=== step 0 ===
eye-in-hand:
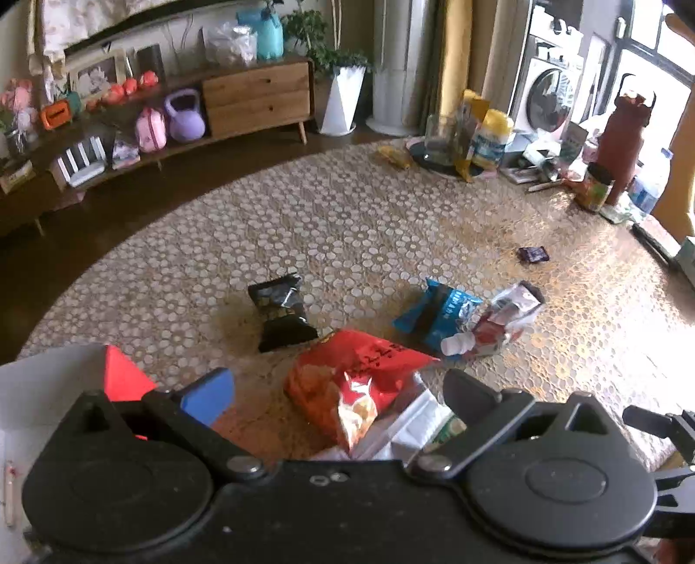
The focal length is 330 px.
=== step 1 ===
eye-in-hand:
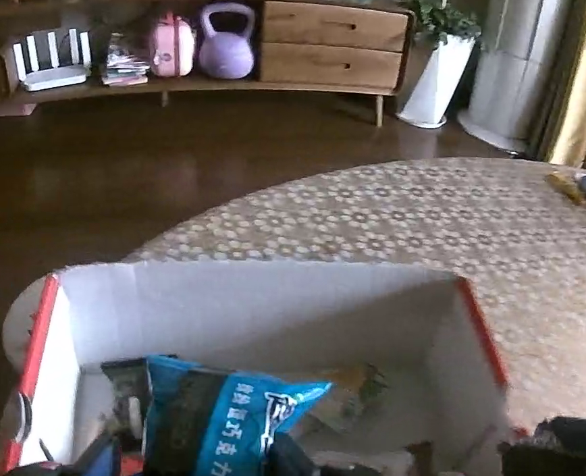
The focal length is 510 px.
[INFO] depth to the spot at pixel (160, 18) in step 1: 1520 millimetres
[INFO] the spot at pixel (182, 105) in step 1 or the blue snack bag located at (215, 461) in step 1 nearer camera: The blue snack bag located at (215, 461) in step 1
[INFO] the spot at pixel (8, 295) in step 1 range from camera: 1042 millimetres
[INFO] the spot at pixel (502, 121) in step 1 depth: 1865 millimetres
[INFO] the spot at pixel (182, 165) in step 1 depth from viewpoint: 1499 millimetres
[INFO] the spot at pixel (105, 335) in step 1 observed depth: 327 millimetres
